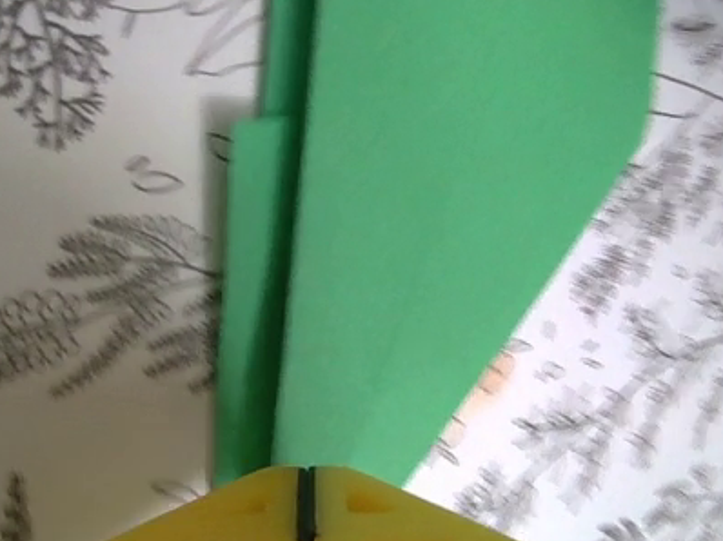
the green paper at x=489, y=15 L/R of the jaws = right
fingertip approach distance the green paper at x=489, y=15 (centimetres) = 5.2
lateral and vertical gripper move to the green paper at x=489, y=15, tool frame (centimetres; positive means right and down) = 3.1, -5.5
